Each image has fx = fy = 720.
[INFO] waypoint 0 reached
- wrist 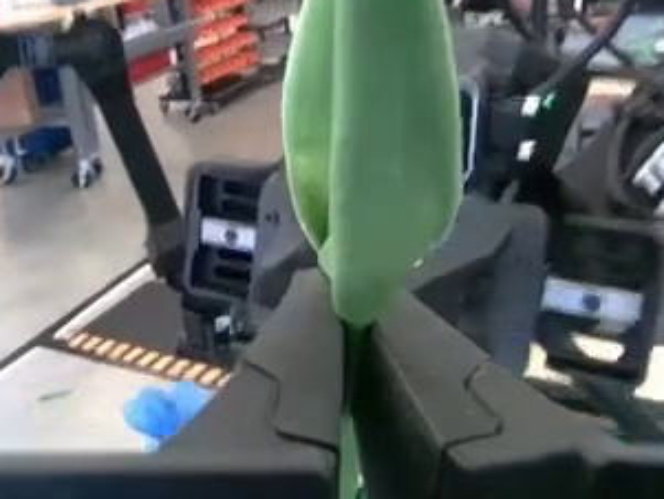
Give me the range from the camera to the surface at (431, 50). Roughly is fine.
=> About 8 cm
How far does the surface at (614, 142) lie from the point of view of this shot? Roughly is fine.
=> About 38 cm
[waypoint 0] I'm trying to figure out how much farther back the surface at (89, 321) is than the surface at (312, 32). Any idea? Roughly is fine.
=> About 253 cm
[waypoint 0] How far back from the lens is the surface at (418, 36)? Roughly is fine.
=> About 8 cm
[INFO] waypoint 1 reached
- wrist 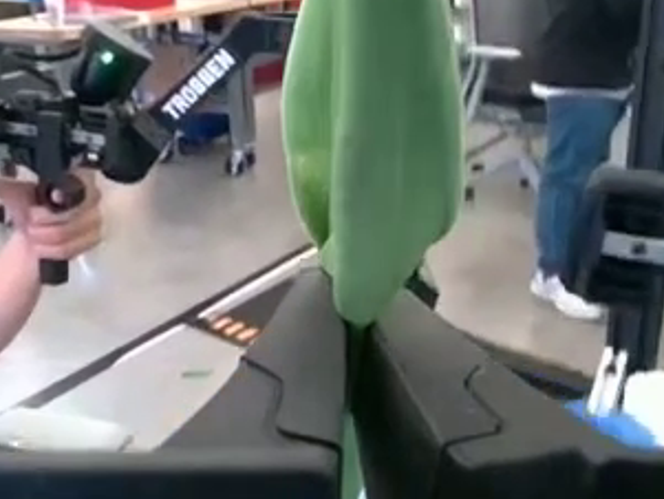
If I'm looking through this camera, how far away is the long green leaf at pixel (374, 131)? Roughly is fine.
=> About 8 cm
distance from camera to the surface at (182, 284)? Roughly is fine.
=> About 291 cm
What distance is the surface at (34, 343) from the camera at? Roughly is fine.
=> About 255 cm
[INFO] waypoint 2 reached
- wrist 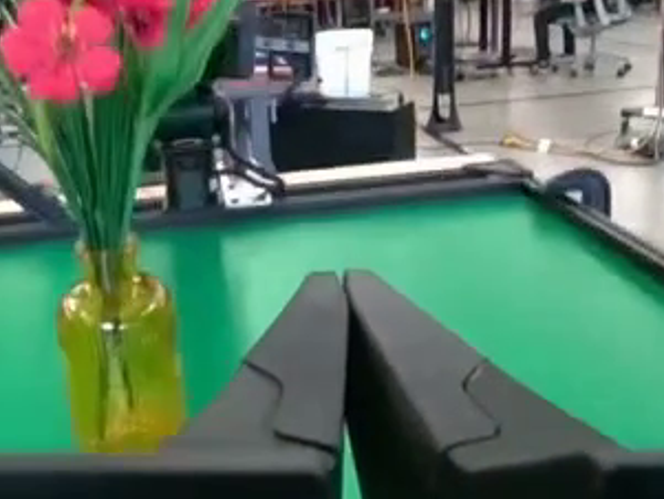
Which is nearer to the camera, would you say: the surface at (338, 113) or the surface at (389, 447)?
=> The surface at (389, 447)
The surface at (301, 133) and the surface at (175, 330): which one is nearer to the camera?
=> The surface at (175, 330)
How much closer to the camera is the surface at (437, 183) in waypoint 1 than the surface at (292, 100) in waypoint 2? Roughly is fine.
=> 291 cm
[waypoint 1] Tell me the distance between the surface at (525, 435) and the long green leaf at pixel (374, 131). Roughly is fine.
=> About 4 cm
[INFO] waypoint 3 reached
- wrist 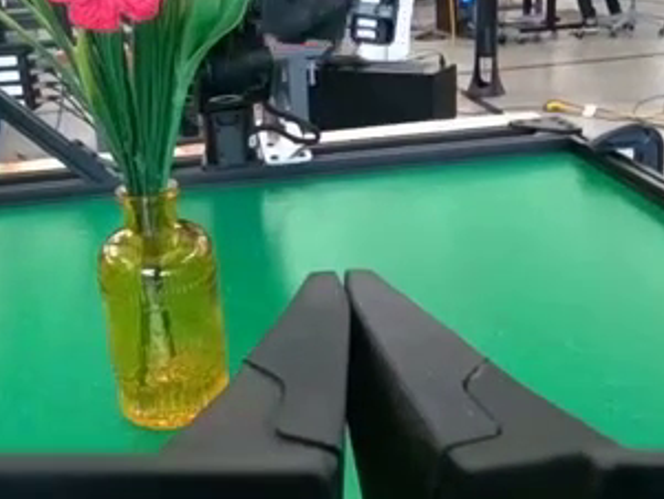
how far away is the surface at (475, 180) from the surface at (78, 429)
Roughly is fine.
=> About 47 cm
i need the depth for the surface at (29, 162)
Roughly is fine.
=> About 84 cm
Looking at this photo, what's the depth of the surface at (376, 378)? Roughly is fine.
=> About 8 cm
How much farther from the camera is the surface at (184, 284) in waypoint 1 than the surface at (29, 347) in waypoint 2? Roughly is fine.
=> 238 cm
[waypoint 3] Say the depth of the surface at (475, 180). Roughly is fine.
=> About 72 cm
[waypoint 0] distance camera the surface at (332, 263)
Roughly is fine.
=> About 9 cm
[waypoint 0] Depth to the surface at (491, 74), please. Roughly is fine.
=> About 27 cm
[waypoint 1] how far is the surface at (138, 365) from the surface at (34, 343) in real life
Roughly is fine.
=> About 46 cm
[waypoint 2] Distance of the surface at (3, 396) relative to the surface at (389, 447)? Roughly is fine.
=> About 45 cm
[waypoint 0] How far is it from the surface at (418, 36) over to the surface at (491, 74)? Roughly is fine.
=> About 20 cm
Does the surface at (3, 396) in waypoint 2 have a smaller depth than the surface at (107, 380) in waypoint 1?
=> Yes
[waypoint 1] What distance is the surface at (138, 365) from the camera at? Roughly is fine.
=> About 239 cm
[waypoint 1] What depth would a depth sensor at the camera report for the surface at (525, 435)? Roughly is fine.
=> About 6 cm
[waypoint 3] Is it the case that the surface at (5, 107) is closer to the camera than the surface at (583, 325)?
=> No
